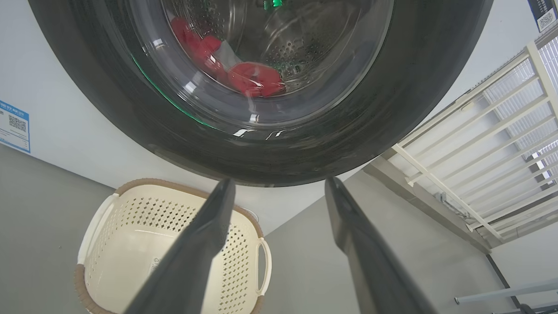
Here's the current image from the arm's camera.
which is deeper the door at 421,86 or the clothes at 253,79
the clothes
How far apart, point to point, are the clothes at 253,79 and the door at 421,86?
26.0 centimetres
how much further back is the spot at 181,45 compared to the spot at 426,84
8.6 centimetres
What's the depth to the spot at 313,268?
71.9 centimetres
Estimate depth: the spot at 145,222.
48.1 centimetres
Where along the depth axis is the spot at 311,193, counting from the camera?
48.8 centimetres
